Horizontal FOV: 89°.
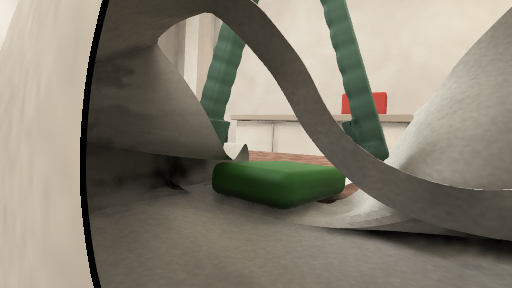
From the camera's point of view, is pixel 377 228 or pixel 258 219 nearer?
pixel 377 228

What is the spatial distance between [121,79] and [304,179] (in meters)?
0.175

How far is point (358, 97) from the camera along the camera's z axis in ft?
0.655

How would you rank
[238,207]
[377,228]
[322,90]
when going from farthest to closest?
[322,90]
[238,207]
[377,228]

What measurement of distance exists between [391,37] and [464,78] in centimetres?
215.7

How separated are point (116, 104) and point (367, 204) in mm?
213

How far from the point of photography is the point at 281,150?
146.0 centimetres

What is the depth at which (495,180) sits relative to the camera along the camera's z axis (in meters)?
0.162

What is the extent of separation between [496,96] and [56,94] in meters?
0.241

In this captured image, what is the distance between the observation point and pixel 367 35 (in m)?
2.103

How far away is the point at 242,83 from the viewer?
2.662 m

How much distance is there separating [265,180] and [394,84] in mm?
2129

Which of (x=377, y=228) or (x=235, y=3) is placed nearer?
(x=235, y=3)

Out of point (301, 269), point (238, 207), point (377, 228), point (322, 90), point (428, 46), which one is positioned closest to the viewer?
point (301, 269)

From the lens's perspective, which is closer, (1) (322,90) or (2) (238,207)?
(2) (238,207)

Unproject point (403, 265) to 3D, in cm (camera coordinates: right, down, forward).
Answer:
(8.3, 6.9, 14.8)

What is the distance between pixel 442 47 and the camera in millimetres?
1870

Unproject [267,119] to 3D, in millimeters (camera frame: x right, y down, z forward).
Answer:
(64, -137, 1466)

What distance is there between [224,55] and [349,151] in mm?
156

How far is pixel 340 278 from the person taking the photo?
0.134 meters

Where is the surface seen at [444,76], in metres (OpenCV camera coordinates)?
(1.341, -0.480, 1.866)

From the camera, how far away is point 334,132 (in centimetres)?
17.5

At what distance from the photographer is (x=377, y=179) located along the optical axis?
0.540 feet
